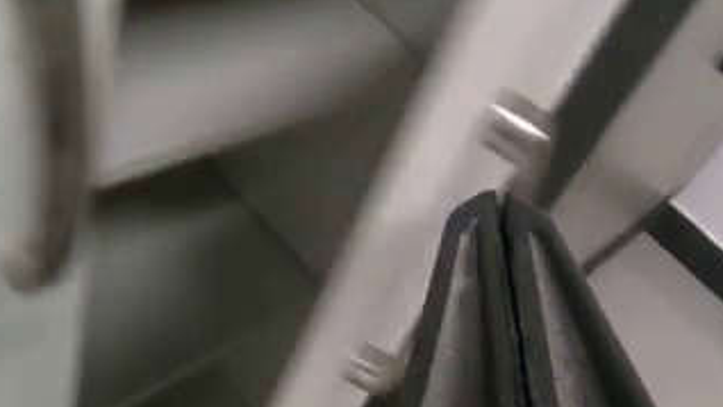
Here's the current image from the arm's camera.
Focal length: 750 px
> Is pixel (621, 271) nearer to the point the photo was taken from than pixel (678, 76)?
no
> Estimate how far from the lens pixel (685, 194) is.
100.8 centimetres
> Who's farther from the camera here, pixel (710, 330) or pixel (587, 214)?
pixel (710, 330)
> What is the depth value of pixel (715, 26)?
48.6 centimetres
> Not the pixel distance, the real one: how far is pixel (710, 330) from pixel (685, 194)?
19.6 centimetres
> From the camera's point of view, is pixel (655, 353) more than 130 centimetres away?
no
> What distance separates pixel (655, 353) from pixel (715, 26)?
56.2 centimetres
